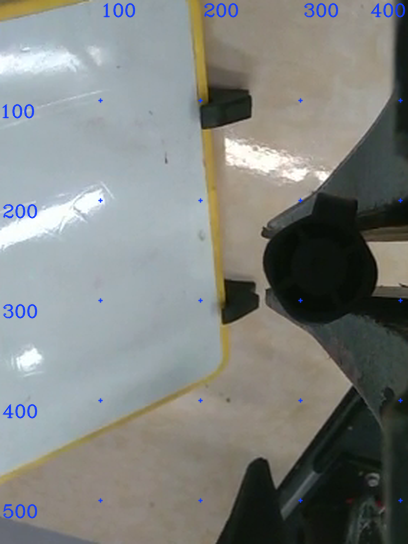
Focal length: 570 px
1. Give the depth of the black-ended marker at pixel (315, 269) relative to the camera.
9.7 cm
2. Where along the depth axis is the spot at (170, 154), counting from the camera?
30.9 cm
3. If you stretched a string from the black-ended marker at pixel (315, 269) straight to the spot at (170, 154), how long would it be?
22.6 cm
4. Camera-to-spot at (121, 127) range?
28.6 cm
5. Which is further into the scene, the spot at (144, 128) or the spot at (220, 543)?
the spot at (220, 543)
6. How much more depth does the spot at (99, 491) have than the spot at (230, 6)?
37.3 cm
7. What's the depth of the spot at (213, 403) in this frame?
52.0 cm
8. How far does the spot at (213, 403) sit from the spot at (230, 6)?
34.6 cm
